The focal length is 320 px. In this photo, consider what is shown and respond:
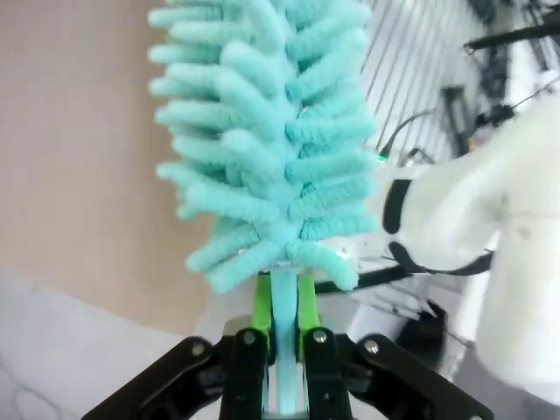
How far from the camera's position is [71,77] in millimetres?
200

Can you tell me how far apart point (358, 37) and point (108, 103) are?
226mm

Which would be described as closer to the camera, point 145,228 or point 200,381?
point 200,381

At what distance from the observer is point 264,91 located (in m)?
0.081

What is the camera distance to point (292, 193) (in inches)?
3.88

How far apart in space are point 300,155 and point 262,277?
2.21 inches

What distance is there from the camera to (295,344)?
0.119m

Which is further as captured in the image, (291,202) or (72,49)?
(72,49)

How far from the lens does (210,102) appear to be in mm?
89

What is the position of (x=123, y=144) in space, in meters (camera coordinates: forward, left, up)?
(0.234, 0.136, 0.066)

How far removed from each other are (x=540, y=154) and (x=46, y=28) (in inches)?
16.20

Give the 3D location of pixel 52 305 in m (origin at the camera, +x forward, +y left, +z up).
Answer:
(0.213, 0.200, -0.070)

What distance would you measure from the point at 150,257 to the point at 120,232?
0.114 feet

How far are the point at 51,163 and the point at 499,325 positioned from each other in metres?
0.374

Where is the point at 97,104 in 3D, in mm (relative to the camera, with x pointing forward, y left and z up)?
(217, 157, 100)

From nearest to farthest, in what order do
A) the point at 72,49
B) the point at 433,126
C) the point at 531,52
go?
1. the point at 72,49
2. the point at 433,126
3. the point at 531,52

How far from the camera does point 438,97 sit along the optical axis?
0.627 m

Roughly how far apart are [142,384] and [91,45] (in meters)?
0.267

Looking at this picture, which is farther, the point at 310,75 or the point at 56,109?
the point at 56,109

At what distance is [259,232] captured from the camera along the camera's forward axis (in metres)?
0.100

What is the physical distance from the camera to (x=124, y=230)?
0.242 metres

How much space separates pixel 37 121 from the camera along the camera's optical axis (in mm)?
191

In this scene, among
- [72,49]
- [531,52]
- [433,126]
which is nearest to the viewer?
[72,49]
